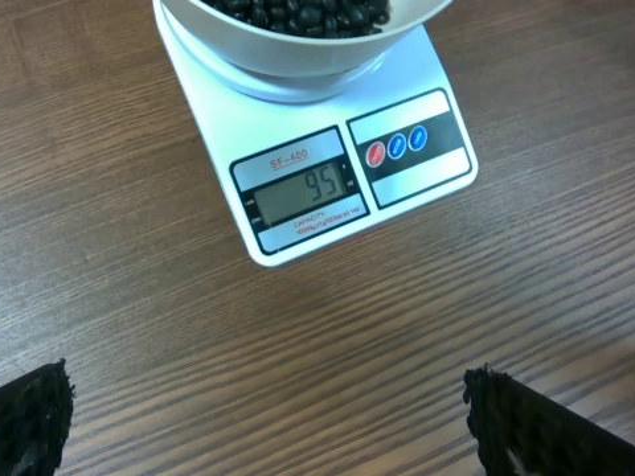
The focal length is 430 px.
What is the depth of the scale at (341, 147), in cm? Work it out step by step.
True span ≈ 15.0 cm
Opposite edges: (204, 137), (433, 46)
Span in pixels = √((433 − 204)² + (137 − 46)²) = 246 px
Depth = focal length × true span / span in pixels = 430 × 15.0 / 246 = 26.2 cm
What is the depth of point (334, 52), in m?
0.173
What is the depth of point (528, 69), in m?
0.296
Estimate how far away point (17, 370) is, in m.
0.229
